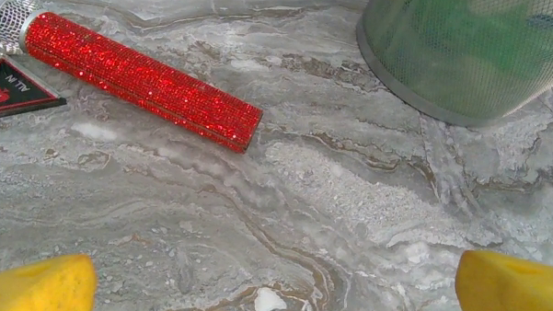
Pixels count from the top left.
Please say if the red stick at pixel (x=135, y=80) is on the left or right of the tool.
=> left
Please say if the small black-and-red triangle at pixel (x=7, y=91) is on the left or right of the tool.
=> left
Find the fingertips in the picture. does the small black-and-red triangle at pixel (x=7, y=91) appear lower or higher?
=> higher
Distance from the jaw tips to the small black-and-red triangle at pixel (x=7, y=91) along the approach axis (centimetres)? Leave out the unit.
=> 18.5
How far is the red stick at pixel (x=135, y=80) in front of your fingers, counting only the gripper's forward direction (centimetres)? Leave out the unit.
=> 19.2
